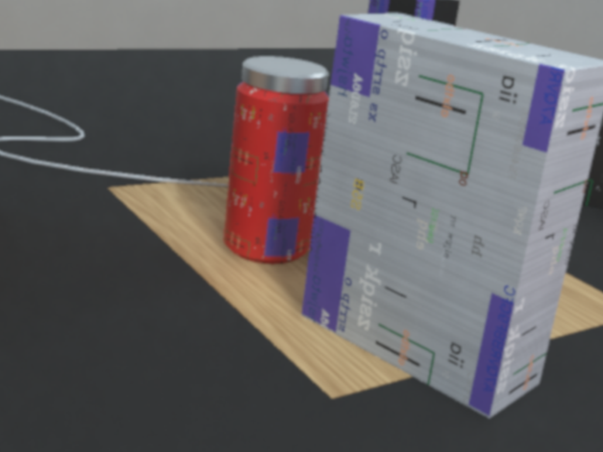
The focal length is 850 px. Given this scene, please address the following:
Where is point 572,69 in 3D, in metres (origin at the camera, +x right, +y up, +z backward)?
(0.135, 0.078, -0.418)

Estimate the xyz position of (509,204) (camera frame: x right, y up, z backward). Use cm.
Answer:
(11.0, 1.2, -44.9)

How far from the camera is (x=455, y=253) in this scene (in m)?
0.479

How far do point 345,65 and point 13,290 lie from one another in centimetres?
26.2

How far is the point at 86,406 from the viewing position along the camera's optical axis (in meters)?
0.458

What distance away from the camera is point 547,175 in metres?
0.437

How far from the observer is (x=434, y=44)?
0.461 metres

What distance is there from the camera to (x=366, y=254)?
52.5 cm

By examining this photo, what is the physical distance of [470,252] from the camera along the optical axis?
47.2cm

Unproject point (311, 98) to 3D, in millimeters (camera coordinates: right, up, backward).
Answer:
(7, 91, -605)

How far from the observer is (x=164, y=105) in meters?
1.049

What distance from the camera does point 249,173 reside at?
0.620 metres

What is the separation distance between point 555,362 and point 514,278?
12.9 centimetres

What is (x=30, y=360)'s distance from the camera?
49.2 centimetres

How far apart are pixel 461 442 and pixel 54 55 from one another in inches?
37.87
